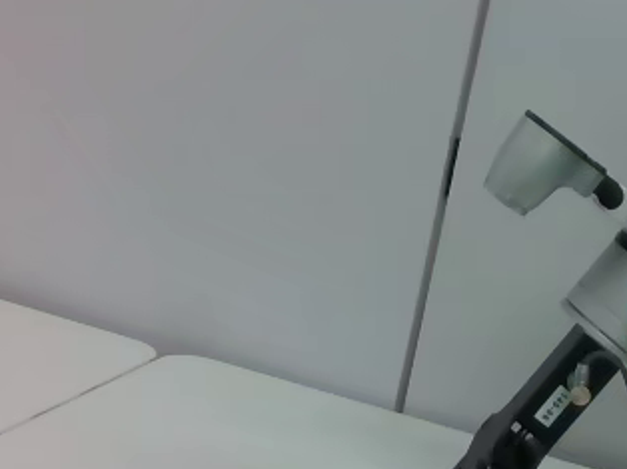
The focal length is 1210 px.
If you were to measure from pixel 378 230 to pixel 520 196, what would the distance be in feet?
1.045

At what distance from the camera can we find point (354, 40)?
2.825 feet

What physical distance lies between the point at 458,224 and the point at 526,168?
0.301m

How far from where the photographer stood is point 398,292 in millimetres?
879

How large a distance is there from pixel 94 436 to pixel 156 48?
305 millimetres

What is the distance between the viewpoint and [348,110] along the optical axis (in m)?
0.871

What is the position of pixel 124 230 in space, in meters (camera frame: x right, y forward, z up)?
(-0.142, 0.940, 0.002)

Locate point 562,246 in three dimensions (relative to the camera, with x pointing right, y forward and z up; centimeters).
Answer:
(17.3, 83.7, -0.8)

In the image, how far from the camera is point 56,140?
94.6cm

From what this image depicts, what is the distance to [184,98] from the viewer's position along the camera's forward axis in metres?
0.908

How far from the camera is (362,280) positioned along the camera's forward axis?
88.6cm

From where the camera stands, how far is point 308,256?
0.897m

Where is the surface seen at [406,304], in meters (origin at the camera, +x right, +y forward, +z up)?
(0.067, 0.878, -0.051)

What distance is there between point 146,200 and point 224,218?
0.063m

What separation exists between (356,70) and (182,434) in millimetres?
282

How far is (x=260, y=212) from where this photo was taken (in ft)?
2.964

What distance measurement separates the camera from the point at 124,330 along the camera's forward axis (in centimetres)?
95.2

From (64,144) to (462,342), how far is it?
335 millimetres
